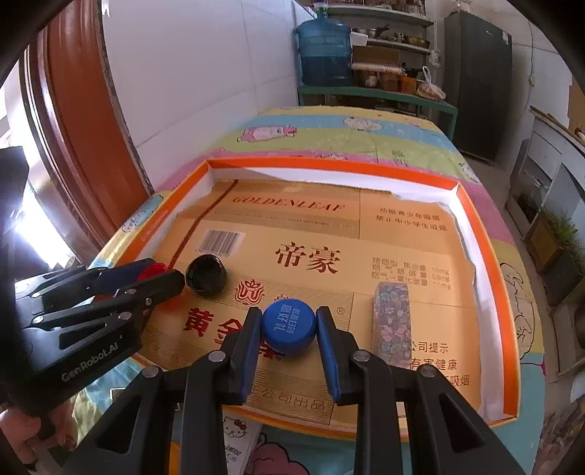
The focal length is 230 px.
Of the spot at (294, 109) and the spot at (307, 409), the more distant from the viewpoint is the spot at (294, 109).
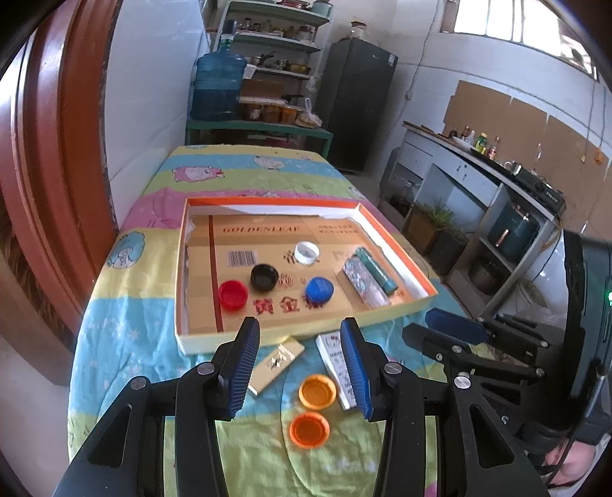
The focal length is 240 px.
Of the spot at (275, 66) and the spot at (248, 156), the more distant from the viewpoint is the spot at (275, 66).
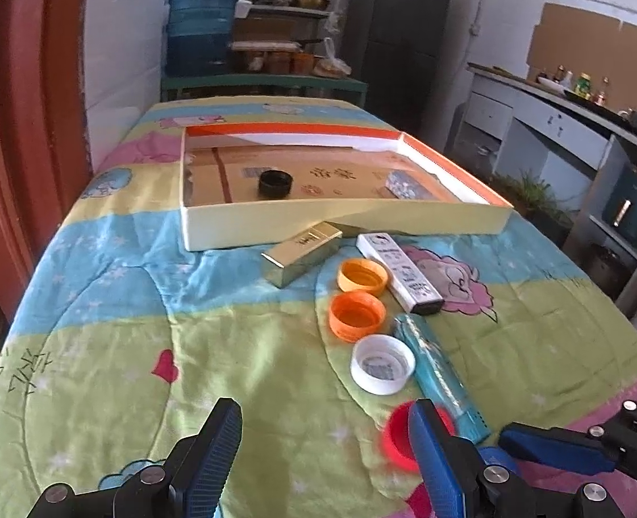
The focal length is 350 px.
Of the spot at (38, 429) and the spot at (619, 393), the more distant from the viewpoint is the spot at (619, 393).
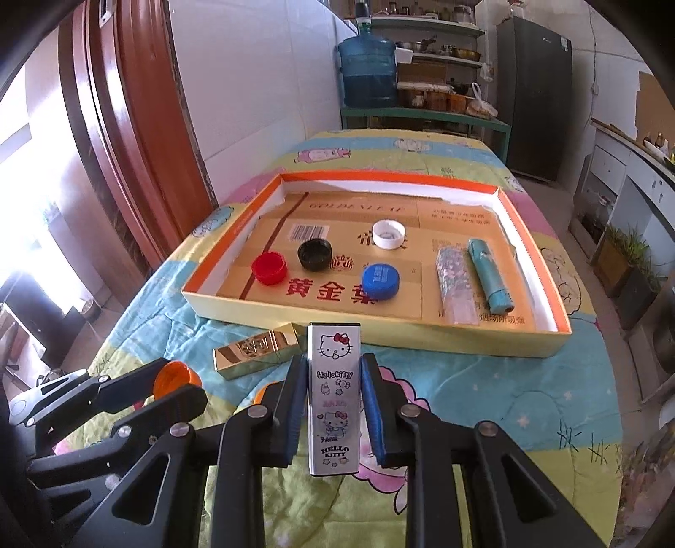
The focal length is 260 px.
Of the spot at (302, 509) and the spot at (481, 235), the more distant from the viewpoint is the spot at (481, 235).
